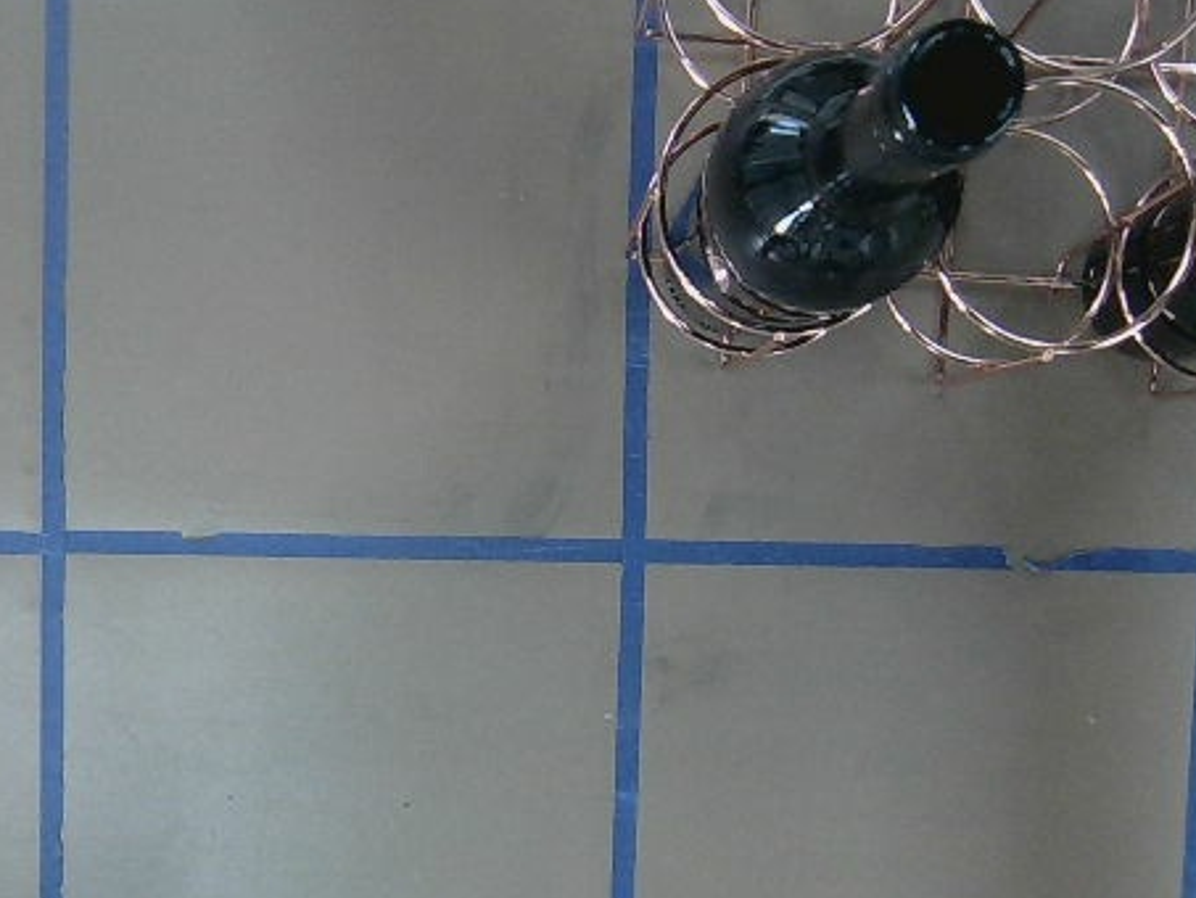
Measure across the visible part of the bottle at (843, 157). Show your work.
Actual span ≈ 6.8 cm
Edge pixels: (741, 100), (954, 221)
Span in the image = √((954 - 741)² + (221 - 100)²) = 245 px
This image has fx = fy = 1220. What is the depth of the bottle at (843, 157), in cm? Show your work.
Distance from the camera = focal length × actual span / span in the image = 1220 × 6.8 / 245 = 33.9 cm
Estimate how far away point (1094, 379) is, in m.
0.498
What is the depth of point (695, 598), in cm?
50.8
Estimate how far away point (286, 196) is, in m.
0.504
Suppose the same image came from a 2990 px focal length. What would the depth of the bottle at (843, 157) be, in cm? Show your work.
Distance from the camera = focal length × actual span / span in the image = 2990 × 6.8 / 245 = 83.0 cm
